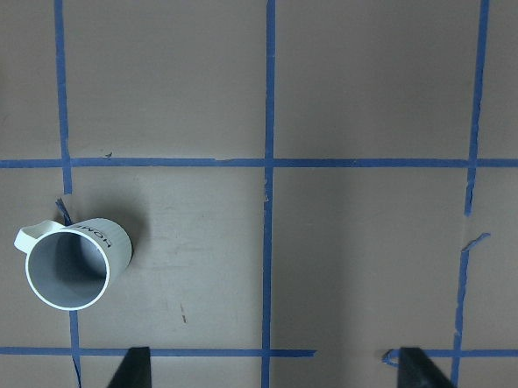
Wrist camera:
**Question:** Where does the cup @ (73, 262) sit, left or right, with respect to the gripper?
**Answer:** Left

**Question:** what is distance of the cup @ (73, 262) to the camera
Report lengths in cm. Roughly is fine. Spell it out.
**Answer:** Forty-nine centimetres

